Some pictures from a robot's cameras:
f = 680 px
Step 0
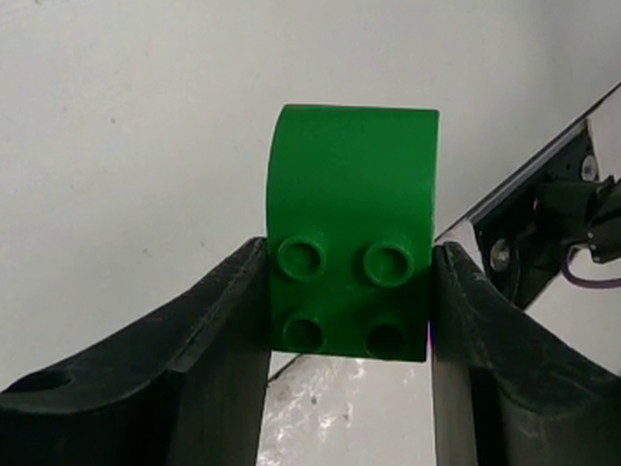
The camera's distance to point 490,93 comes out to 560 mm.
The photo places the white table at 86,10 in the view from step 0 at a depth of 342 mm.
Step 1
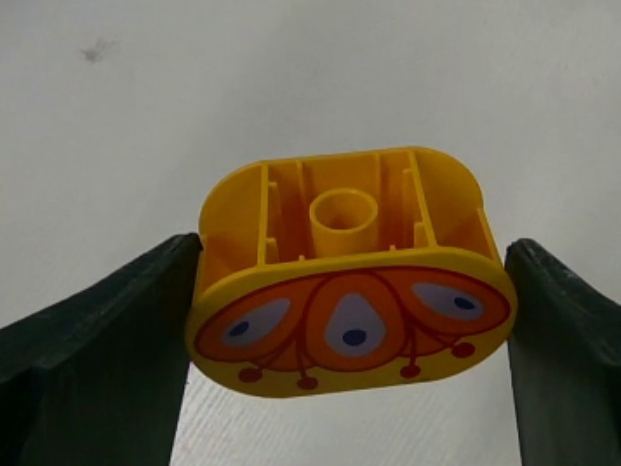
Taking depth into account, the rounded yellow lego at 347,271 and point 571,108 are 269 mm apart.
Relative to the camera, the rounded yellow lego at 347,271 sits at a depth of 115 mm.
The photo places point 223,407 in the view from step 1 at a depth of 343 mm.
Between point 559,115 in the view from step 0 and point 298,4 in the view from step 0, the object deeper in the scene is point 559,115 in the view from step 0.
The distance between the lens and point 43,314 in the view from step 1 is 105 mm.
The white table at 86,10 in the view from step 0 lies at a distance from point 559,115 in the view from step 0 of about 457 mm.
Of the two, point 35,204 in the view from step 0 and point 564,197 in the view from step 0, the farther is point 564,197 in the view from step 0.
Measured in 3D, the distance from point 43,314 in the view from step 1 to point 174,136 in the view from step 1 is 288 mm.
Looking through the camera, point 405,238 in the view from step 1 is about 130 mm away.
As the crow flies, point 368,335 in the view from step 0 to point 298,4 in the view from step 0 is 334 mm.
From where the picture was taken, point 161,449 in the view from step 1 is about 127 mm away.
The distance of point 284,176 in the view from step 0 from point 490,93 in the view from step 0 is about 474 mm.
